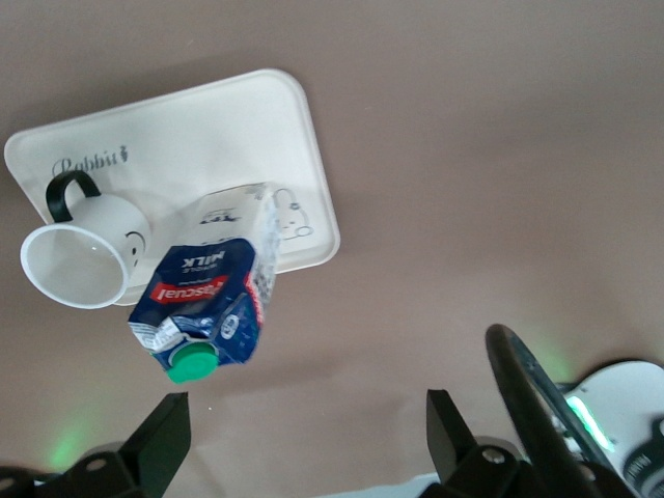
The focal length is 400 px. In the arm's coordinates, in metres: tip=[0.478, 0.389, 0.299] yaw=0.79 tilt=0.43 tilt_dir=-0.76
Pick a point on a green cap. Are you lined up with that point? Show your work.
Green cap: pixel (194, 362)
Where the gripper would land: (317, 158)
Offset right in the picture: about -0.070 m
Offset up in the picture: about -0.043 m
Picture right, in the arm's axes = (cos(yaw), sin(yaw)) = (cos(0.79), sin(0.79)) = (0.704, 0.710)
Picture up, in the arm's axes = (-sin(yaw), cos(yaw)) = (-0.710, 0.704)
Move = offset right * picture right + offset up * picture up = -0.070 * (0.704, 0.710) + (-0.043) * (-0.710, 0.704) = (-0.019, -0.080) m
Target = tip + move = (0.478, 0.389) + (-0.019, -0.080) = (0.459, 0.309) m
Length of the move = sqrt((-0.019)^2 + (-0.080)^2) = 0.082 m
Lined up (within 0.02 m)? 0.082 >= 0.02, so no
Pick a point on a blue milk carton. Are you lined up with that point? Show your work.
Blue milk carton: pixel (197, 319)
Where the gripper would land: (317, 158)
Offset right in the picture: about -0.069 m
Offset up in the picture: about -0.022 m
Picture right, in the arm's axes = (cos(yaw), sin(yaw)) = (cos(0.79), sin(0.79)) = (0.704, 0.710)
Picture up, in the arm's axes = (-sin(yaw), cos(yaw)) = (-0.710, 0.704)
Move = offset right * picture right + offset up * picture up = -0.069 * (0.704, 0.710) + (-0.022) * (-0.710, 0.704) = (-0.033, -0.064) m
Target = tip + move = (0.478, 0.389) + (-0.033, -0.064) = (0.445, 0.325) m
Length of the move = sqrt((-0.033)^2 + (-0.064)^2) = 0.072 m
Lined up (within 0.02 m)? 0.072 >= 0.02, so no
